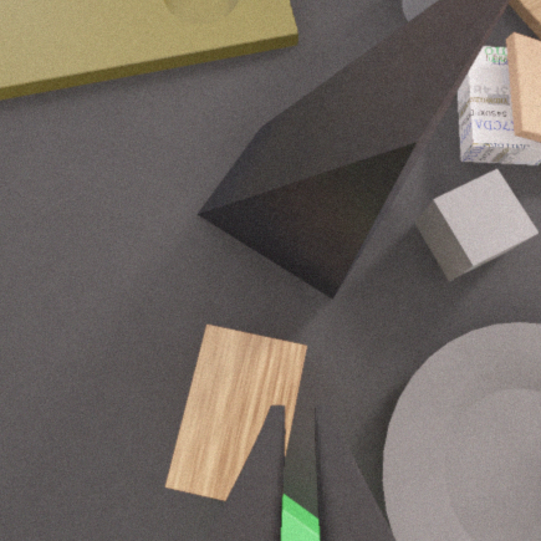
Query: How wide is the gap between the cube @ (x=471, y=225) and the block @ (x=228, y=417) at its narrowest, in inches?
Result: 3.4 inches.
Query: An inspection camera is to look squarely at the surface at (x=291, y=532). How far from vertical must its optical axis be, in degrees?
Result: 0 degrees.
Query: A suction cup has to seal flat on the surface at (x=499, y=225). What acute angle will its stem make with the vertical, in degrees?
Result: 0 degrees.
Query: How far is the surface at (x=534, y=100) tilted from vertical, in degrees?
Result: 71 degrees.
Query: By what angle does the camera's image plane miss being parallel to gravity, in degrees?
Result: 77 degrees.
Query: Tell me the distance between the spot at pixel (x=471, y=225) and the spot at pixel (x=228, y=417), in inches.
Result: 5.5 inches.
